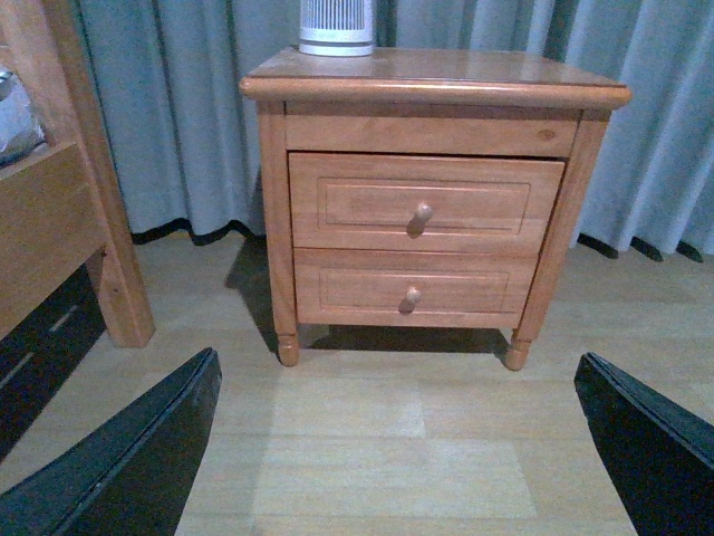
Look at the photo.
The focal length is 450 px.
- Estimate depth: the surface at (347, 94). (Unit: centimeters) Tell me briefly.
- Depth: 51.2 centimeters.
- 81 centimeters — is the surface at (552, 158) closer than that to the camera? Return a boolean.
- True
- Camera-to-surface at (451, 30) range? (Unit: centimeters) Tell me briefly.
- Close to 84.9 centimeters.
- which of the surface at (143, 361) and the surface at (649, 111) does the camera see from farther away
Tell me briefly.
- The surface at (649, 111) sits farther back.
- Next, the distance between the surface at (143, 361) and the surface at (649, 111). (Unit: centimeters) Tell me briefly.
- Around 114.6 centimeters, point to point.
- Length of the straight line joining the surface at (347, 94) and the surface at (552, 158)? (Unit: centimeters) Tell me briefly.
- I get 28.1 centimeters.
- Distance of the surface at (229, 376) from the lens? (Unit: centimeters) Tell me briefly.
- Roughly 78.5 centimeters from the viewpoint.
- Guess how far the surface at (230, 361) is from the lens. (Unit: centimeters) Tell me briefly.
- About 82.0 centimeters.
